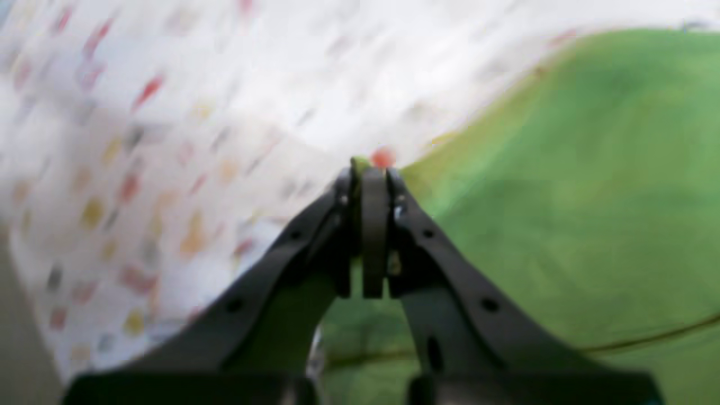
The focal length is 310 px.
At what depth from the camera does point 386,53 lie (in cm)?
15.5

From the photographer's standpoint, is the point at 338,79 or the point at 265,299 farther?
the point at 338,79

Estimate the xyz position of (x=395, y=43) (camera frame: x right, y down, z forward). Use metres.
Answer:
(0.015, -0.082, 0.154)

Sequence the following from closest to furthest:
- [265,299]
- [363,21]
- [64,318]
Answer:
[265,299]
[363,21]
[64,318]

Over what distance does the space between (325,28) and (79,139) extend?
14.5 cm

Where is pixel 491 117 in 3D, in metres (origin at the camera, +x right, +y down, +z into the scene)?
(0.064, -0.045, 0.155)

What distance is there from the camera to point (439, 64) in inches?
6.13

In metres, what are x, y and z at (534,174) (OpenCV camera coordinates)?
(0.086, -0.016, 0.155)

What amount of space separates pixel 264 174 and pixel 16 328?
0.18m

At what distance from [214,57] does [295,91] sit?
0.148 feet

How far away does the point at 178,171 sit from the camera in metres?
0.17

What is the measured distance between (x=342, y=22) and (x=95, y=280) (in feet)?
0.66

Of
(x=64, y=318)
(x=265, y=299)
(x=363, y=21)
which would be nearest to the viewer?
(x=265, y=299)

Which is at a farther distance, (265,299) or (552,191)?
(552,191)

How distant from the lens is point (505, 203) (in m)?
0.16

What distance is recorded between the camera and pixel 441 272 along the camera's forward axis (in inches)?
2.81

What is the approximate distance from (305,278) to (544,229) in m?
0.14

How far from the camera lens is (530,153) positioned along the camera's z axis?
154 mm

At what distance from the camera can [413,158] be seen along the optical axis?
162 millimetres

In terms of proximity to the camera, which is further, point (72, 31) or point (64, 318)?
point (64, 318)

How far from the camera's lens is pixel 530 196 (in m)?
0.16

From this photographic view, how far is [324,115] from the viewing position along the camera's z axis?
0.16m

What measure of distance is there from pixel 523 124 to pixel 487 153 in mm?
22
